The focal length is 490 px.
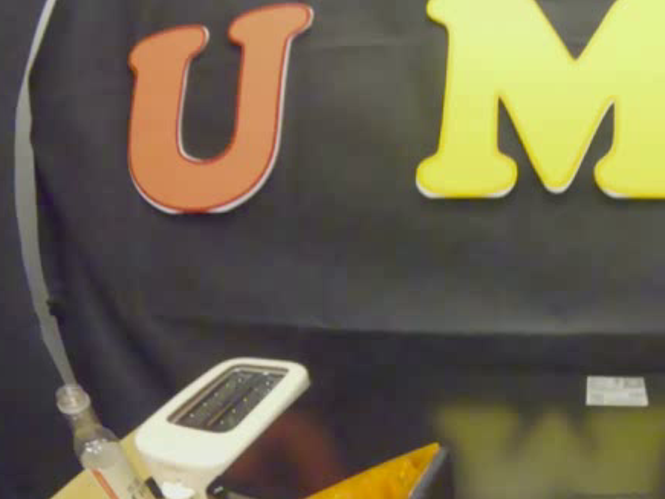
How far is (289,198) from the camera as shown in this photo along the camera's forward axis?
0.628 m

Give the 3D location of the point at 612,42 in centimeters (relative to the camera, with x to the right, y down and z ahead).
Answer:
(29.3, -28.6, 45.7)

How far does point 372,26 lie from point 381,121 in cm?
14.6

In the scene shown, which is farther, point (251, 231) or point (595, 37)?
point (251, 231)

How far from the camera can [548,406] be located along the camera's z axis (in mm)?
322

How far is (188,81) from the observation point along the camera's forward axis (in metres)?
0.674

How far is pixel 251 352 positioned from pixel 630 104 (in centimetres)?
60.4

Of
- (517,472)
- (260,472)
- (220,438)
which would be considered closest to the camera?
(517,472)

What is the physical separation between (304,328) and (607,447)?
0.435m

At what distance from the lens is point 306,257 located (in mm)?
627

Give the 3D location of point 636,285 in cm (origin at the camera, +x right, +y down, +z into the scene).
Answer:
(33.5, 4.7, 47.1)

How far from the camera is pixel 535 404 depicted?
0.328 m

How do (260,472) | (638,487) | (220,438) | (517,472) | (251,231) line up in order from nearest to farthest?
1. (638,487)
2. (517,472)
3. (260,472)
4. (220,438)
5. (251,231)

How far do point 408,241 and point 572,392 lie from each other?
0.292 m

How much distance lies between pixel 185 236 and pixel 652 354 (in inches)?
25.46

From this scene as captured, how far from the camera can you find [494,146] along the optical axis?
0.525 meters

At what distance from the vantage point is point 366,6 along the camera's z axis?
1.868ft

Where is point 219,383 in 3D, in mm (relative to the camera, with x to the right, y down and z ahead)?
(-143, 162, 533)

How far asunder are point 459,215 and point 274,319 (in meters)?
0.290

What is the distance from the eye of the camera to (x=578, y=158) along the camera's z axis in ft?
1.600

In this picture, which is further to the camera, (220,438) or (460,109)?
(460,109)

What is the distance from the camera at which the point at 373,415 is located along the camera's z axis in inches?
14.04

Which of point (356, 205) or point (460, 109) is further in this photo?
point (356, 205)
